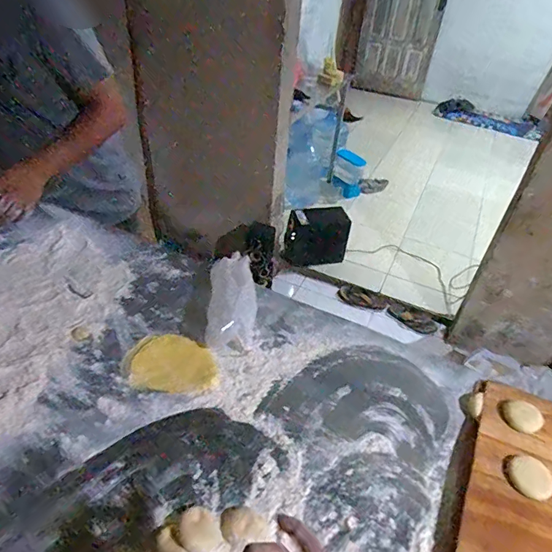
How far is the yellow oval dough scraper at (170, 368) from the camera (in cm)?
69.2
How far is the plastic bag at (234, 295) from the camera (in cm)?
77.6
